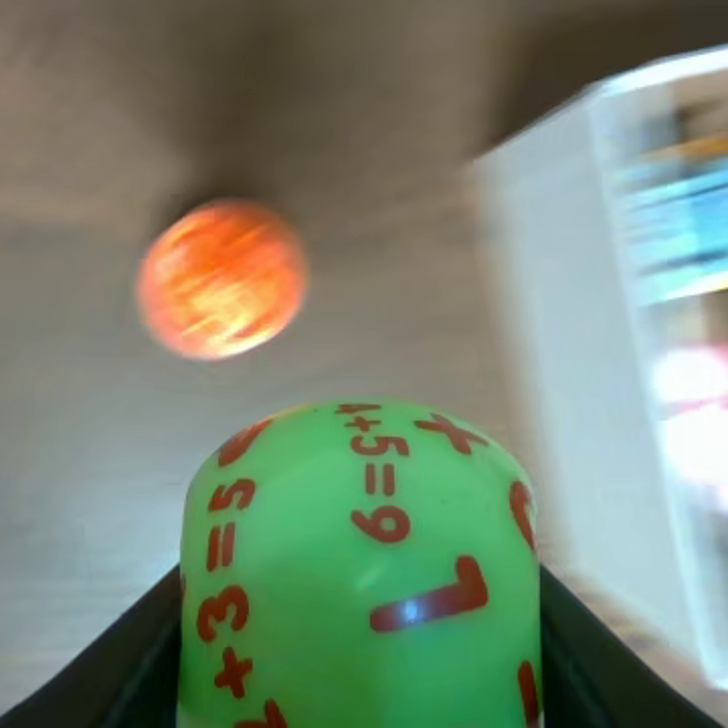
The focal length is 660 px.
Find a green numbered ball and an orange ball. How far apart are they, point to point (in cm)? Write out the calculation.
Green numbered ball: at (365, 623), depth ≈ 6.7 cm
Orange ball: at (225, 269), depth ≈ 22.8 cm
Difference in the image plane ≈ 7.4 cm
Depth difference = 22.8 − 6.7 = 16.1 cm
Distance = √(difference in the image plane² + depth difference²) = √(7.4² + 16.1²) = 17.7 cm
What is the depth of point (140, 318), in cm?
25.0
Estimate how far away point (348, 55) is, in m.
0.26
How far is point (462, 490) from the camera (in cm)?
7.7
